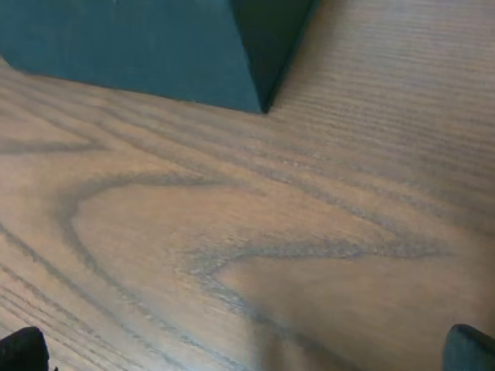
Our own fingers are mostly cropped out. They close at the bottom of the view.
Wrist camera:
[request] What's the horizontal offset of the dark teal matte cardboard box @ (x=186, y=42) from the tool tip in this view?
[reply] 2.7 cm left.
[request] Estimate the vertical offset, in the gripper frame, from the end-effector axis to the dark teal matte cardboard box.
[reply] 6.3 cm up.
